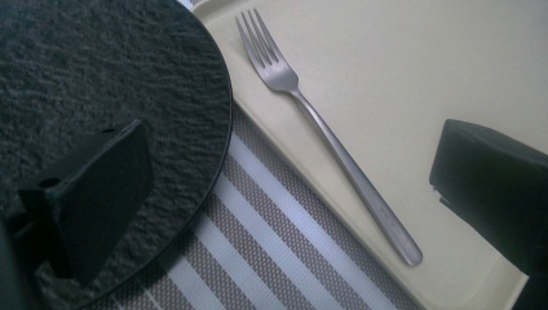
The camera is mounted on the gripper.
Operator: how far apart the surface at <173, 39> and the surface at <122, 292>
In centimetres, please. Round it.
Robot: 15
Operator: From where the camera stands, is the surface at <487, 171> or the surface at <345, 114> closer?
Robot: surface at <487, 171>
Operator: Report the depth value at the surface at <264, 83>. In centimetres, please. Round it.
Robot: 20
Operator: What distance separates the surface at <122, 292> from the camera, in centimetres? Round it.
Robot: 14
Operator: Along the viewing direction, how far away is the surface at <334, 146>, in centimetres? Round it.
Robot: 18
